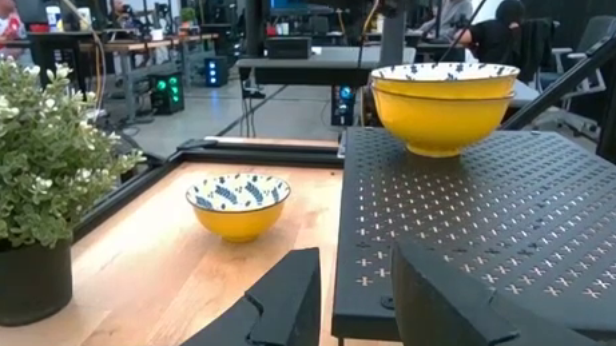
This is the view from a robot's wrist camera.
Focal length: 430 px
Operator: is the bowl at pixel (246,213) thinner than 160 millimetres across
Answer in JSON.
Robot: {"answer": true}
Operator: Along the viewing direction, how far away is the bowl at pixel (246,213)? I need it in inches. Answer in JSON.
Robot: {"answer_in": 18.4}
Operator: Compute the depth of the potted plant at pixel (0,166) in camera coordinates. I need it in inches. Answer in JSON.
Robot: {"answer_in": 11.4}
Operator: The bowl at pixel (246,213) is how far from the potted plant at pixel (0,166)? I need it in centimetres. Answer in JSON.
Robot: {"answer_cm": 23.1}
